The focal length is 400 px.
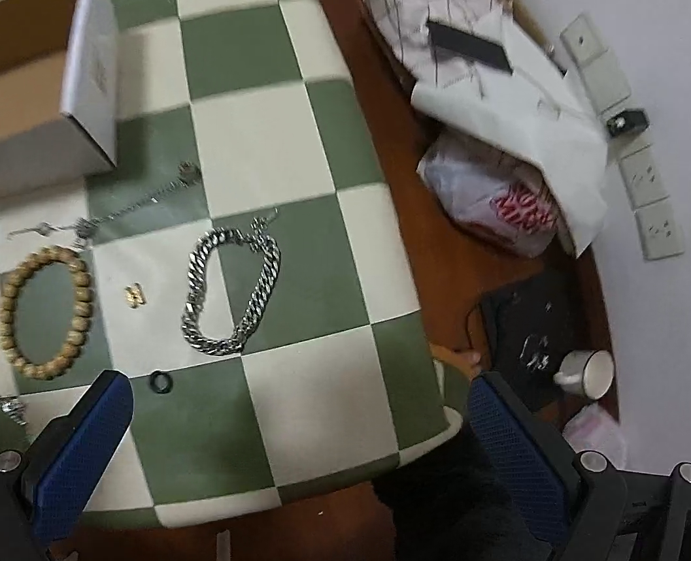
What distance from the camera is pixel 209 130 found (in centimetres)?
22.9

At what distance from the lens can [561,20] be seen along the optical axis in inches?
22.34

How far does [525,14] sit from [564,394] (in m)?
0.77

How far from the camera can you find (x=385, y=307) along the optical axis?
0.783ft

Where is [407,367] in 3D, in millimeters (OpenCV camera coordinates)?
(38, 52, 238)

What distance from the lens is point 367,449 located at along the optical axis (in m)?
0.23

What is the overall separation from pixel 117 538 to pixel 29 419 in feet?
1.95

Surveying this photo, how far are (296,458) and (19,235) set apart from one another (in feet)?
0.74

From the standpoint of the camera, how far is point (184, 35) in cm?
23.2

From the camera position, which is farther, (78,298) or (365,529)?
(365,529)

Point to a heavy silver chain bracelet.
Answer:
[231,287]

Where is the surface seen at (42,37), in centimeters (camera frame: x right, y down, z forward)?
(-21.6, -17.7, 19.0)

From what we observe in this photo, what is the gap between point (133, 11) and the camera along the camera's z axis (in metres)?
0.23

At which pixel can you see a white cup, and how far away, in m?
[590, 371], 0.644 m

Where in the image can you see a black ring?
(162, 381)

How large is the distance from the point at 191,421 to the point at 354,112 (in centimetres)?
21.8

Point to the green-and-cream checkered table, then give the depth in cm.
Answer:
(237, 32), 24.0 cm

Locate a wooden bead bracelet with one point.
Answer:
(44, 313)

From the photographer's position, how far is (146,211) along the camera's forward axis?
0.709 feet

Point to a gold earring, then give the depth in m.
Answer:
(134, 296), 0.209 m

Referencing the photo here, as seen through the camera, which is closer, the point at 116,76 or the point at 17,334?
the point at 17,334

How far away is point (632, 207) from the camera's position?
0.58m

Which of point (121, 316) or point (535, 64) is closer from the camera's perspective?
point (121, 316)
